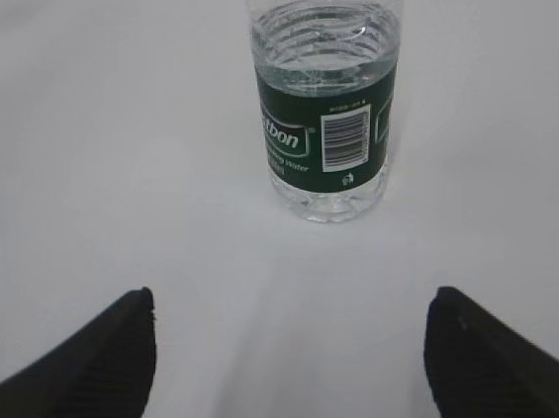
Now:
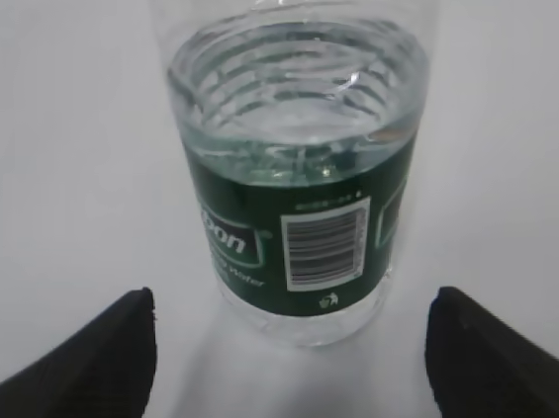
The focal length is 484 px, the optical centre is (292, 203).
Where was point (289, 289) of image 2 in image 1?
[324, 170]
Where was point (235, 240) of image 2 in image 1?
[292, 138]
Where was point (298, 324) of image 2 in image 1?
[328, 200]
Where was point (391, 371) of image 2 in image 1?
[389, 231]
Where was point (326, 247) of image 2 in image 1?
[346, 138]
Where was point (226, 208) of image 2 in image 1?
[287, 115]
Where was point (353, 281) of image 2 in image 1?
[362, 165]
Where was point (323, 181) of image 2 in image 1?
[343, 92]
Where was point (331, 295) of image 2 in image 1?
[349, 175]
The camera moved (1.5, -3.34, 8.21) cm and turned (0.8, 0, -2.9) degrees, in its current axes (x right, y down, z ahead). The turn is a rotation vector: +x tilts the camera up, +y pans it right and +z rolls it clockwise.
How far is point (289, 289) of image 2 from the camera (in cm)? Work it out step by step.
In image 1: (324, 170)
Lens distortion: small
Corrected for the turn = (324, 170) rotated by (-0.8, 0, 2.9) degrees = (325, 178)
Parallax in y = 178 - 289 = -111 px
Pixels from centre = 178 - 203 = -25 px
Depth = (focal length * move down - pixels from centre * move ahead) / parallax = (484 * (-3.34) - (-25) * 8.21) / (-111) = (-1616.56 - (-205.25)) / (-111) = -1411.31 / (-111) = 12.7 cm
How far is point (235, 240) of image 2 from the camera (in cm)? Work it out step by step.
In image 1: (292, 138)
Lens distortion: small
Corrected for the turn = (292, 138) rotated by (-0.8, 0, 2.9) degrees = (295, 145)
Parallax in y = 145 - 240 = -95 px
Pixels from centre = 145 - 203 = -58 px
Depth = (focal length * move down - pixels from centre * move ahead) / parallax = (484 * (-3.34) - (-58) * 8.21) / (-95) = (-1616.56 - (-476.18)) / (-95) = -1140.38 / (-95) = 12.0 cm
